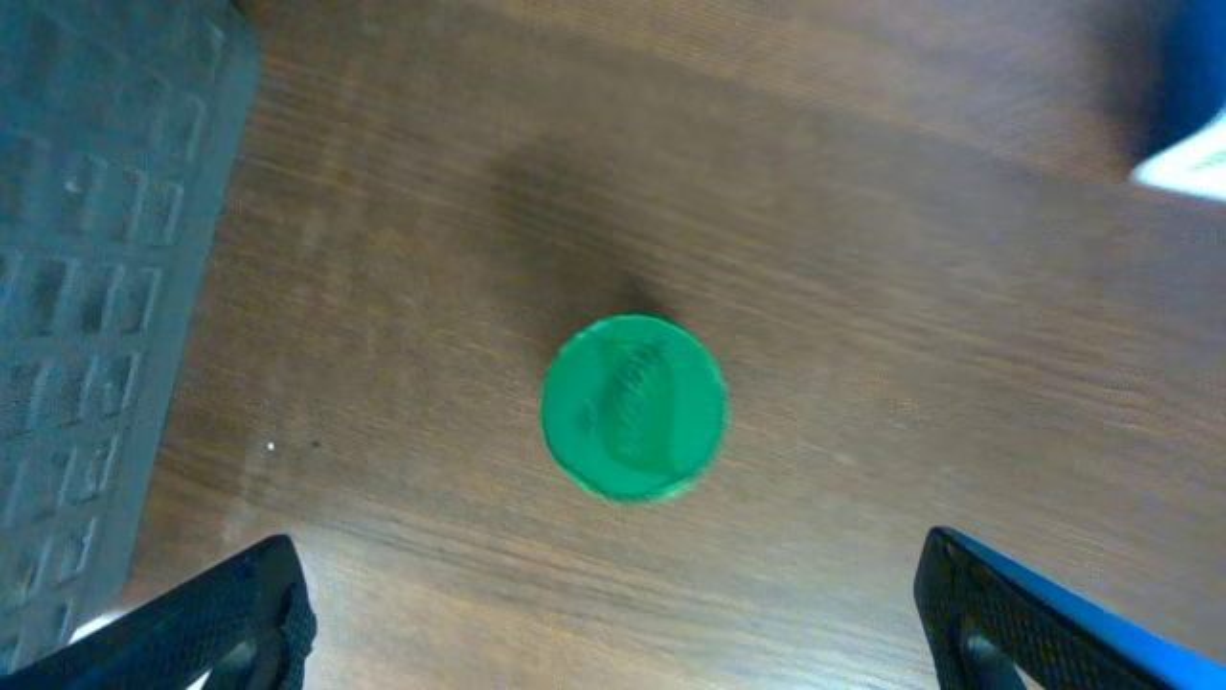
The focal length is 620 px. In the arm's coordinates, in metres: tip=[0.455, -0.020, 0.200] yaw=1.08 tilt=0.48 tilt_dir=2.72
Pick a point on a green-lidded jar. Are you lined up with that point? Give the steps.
Green-lidded jar: pixel (633, 399)
Spot straight below the gripper: (625, 450)
Offset right in the image ≈ 0.002 m
Offset up in the image ≈ 0.017 m
Image right, in the arm's axes = (cos(yaw), sin(yaw)) = (cos(1.08), sin(1.08)) = (0.471, 0.882)
Image up, in the arm's axes = (-sin(yaw), cos(yaw)) = (-0.882, 0.471)
Move = offset right × image right + offset up × image up = 0.002 × (0.471, 0.882) + 0.017 × (-0.882, 0.471) = (-0.014, 0.010) m
New position = tip + move = (0.455, -0.020) + (-0.014, 0.010) = (0.441, -0.010) m
Distance to move = √((-0.014)² + 0.010²) = 0.017 m
Lined up (within 0.02 m)? 0.017 < 0.02, so yes
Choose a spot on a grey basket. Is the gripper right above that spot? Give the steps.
Grey basket: pixel (125, 69)
Spot straight below the gripper: (625, 450)
Offset right in the image ≈ -0.177 m
Offset up in the image ≈ 0.130 m
Image right, in the arm's axes = (cos(yaw), sin(yaw)) = (cos(1.08), sin(1.08)) = (0.471, 0.882)
Image up, in the arm's axes = (-sin(yaw), cos(yaw)) = (-0.882, 0.471)
Move = offset right × image right + offset up × image up = -0.177 × (0.471, 0.882) + 0.130 × (-0.882, 0.471) = (-0.198, -0.095) m
New position = tip + move = (0.455, -0.020) + (-0.198, -0.095) = (0.257, -0.115) m
Distance to move = √((-0.198)² + (-0.095)²) = 0.220 m
Lined up (within 0.02 m)? 0.220 ≥ 0.02, so no
